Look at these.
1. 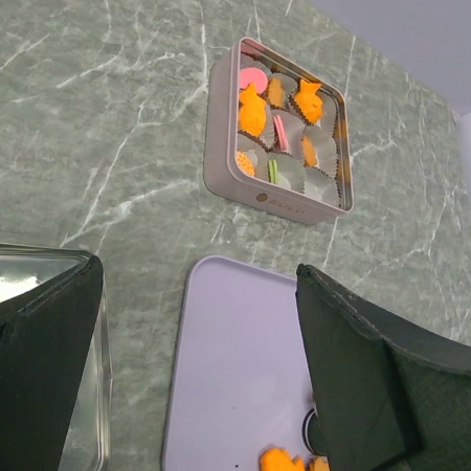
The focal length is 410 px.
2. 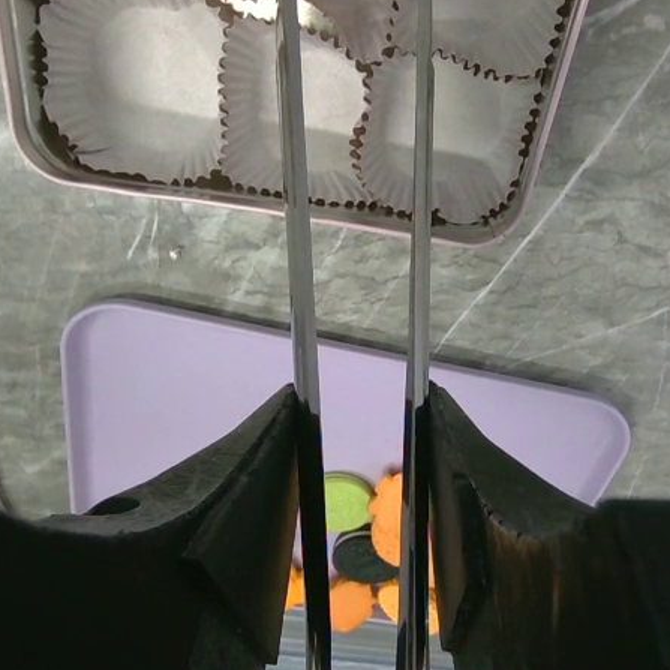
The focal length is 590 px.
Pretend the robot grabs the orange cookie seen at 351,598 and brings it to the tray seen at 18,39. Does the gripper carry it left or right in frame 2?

left

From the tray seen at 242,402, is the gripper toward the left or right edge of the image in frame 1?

left

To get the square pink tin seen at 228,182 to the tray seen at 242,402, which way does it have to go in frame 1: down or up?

down

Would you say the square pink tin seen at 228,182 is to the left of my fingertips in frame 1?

No.

